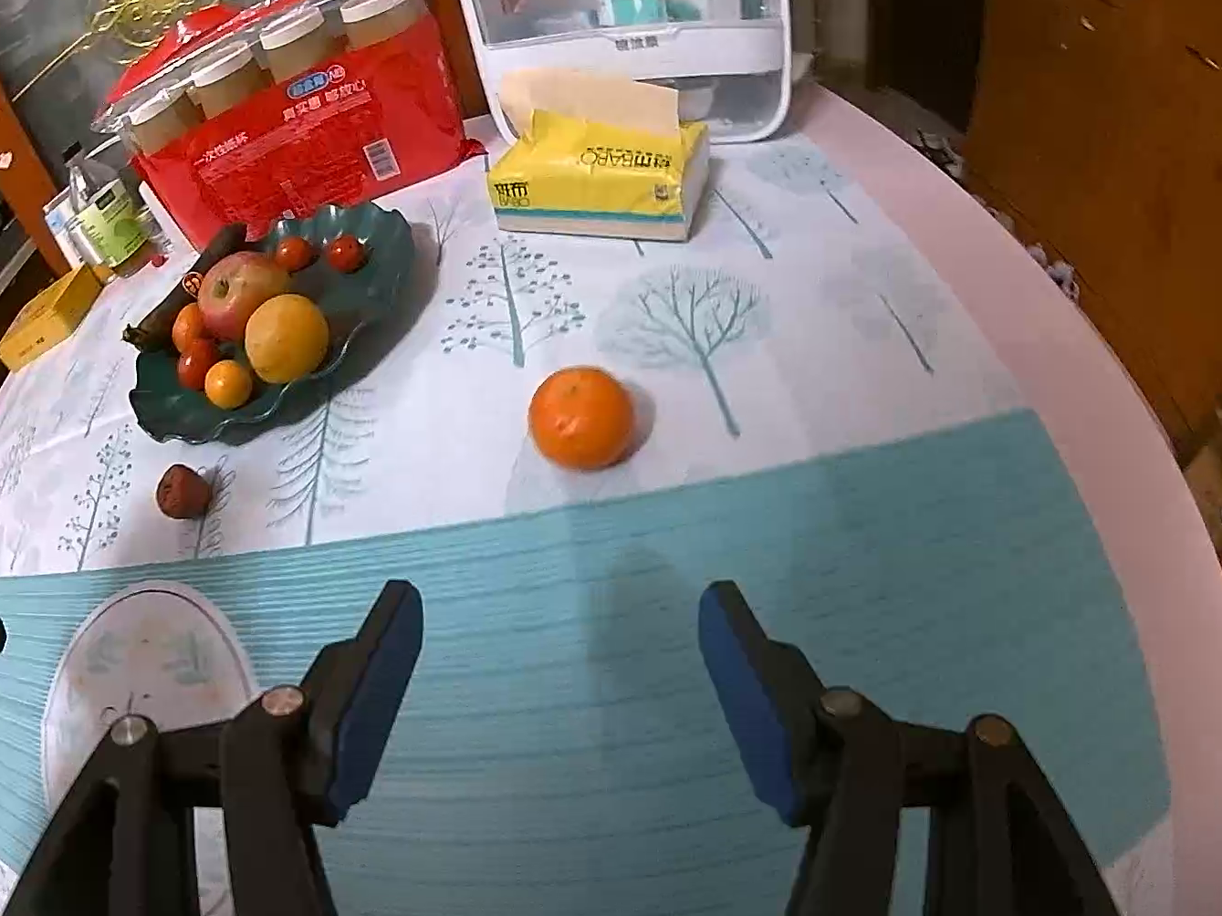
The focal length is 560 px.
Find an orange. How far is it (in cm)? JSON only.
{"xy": [580, 415], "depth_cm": 22.4}
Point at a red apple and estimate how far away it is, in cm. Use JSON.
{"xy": [245, 279], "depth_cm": 30.5}
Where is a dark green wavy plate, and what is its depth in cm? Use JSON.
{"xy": [357, 300], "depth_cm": 35.1}
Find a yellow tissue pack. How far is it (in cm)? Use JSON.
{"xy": [585, 176], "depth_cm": 31.6}
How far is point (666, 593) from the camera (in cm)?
20.7
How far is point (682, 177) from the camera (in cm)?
29.9
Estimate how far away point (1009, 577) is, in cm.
17.5
